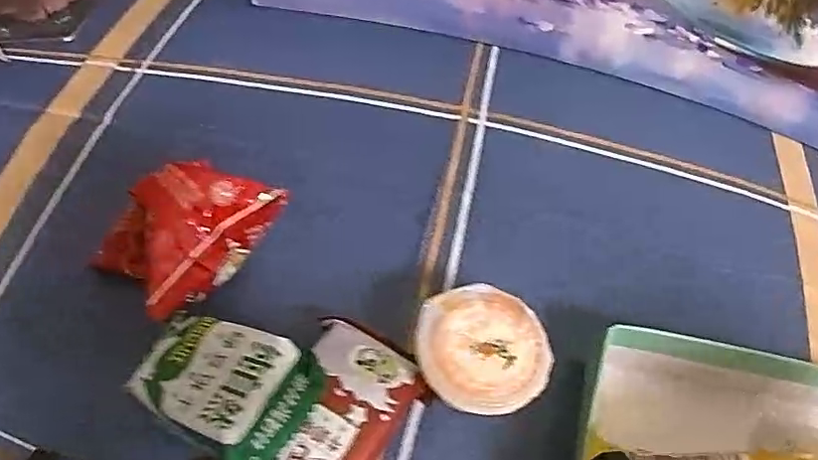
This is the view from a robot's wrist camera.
The horizontal direction the crumpled red packet at (x=189, y=238) must move in the image to reach the round jelly cup is right.
To be horizontally centred in the photo, the green-and-white packet at (x=222, y=390) would need to move right.
The way the green-and-white packet at (x=222, y=390) must go, vertically in the frame, to land at the crumpled red packet at (x=189, y=238) is up.
Sliding the round jelly cup over to the crumpled red packet at (x=189, y=238) would move it in the image in this vertical direction: up.
